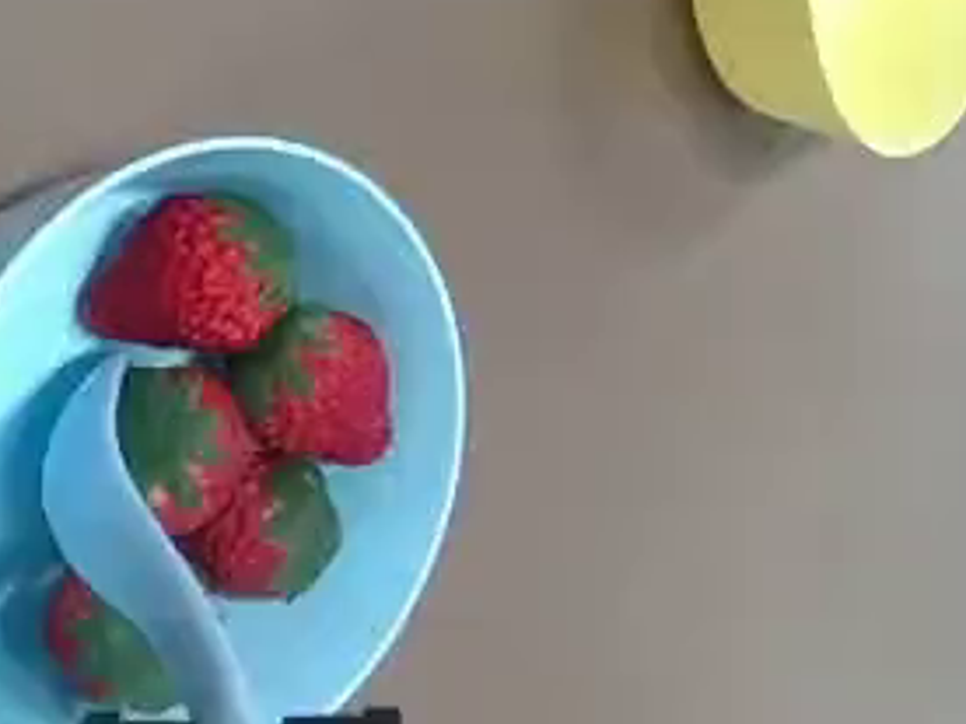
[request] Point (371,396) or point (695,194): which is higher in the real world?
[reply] Point (371,396)
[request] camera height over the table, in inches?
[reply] 9.2 inches
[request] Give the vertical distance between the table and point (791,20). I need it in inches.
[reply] 1.5 inches
